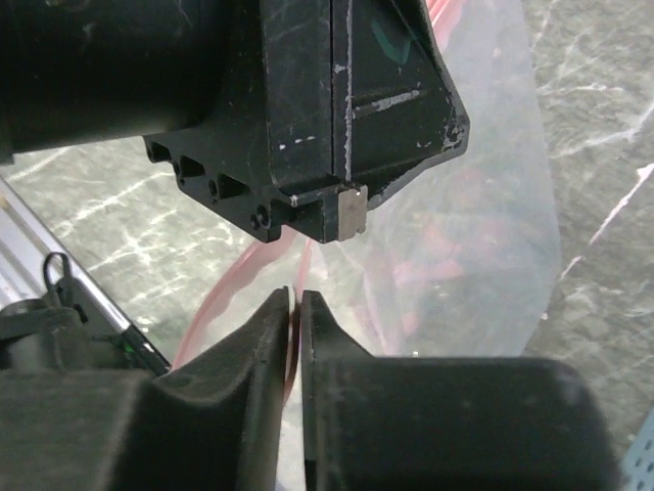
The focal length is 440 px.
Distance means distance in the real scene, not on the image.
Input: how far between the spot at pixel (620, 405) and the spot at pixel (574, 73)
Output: I get 30.3 centimeters.
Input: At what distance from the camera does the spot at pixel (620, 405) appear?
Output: The spot at pixel (620, 405) sits about 36.2 centimeters away.
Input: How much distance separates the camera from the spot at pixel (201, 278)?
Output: About 41.5 centimeters from the camera.
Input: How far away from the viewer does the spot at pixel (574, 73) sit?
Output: About 43.0 centimeters.
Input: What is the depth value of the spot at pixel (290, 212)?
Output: 8.1 centimeters, roughly.
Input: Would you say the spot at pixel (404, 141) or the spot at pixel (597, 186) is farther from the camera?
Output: the spot at pixel (597, 186)
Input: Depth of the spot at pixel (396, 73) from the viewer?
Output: The camera is 11.9 centimeters from the spot at pixel (396, 73).
